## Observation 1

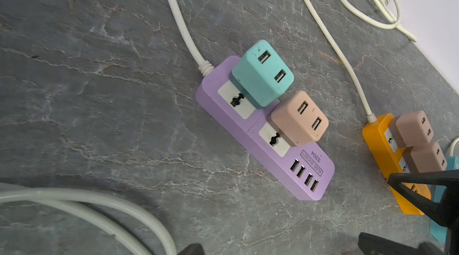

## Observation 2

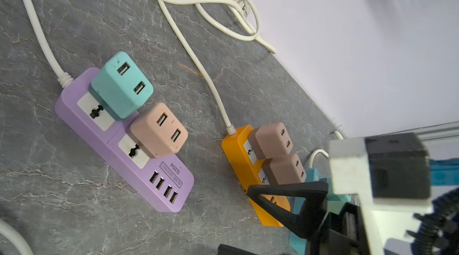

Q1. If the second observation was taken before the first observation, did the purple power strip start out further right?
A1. no

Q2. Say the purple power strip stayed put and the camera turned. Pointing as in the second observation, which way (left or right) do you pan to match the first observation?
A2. left

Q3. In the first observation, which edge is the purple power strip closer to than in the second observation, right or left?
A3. right

